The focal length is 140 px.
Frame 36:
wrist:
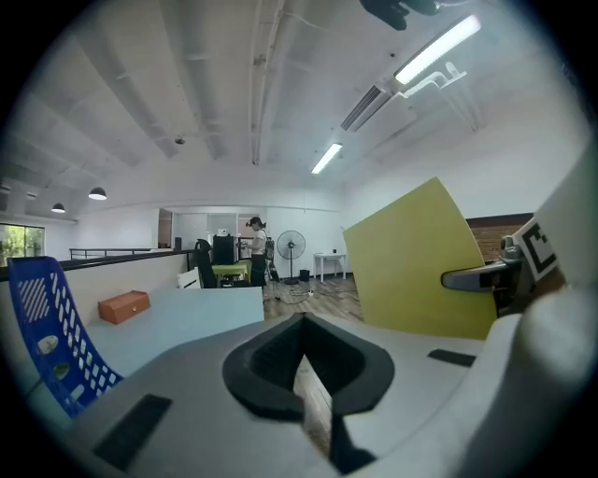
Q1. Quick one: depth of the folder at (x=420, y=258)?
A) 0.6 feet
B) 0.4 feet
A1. A)

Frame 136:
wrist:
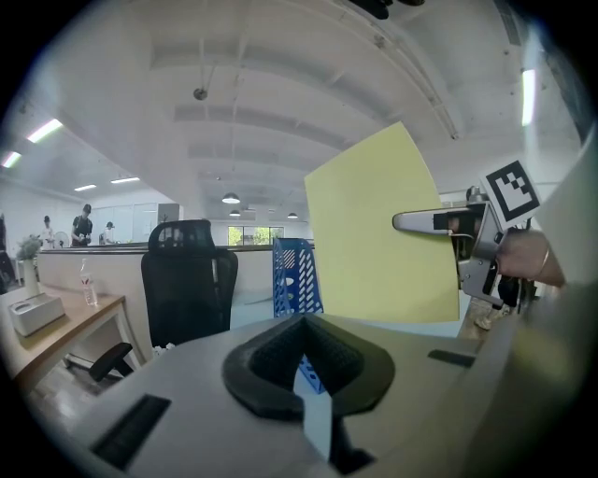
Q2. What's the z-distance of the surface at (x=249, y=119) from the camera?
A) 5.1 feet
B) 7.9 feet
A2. B)

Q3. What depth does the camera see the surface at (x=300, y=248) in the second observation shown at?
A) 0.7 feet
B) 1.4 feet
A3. B)

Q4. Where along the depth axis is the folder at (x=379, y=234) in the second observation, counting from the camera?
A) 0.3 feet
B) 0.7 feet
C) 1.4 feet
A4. B)

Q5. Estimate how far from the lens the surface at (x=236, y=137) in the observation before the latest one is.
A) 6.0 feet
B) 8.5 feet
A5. B)

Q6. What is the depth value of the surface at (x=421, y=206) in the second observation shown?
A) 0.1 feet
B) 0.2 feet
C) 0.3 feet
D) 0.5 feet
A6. D)

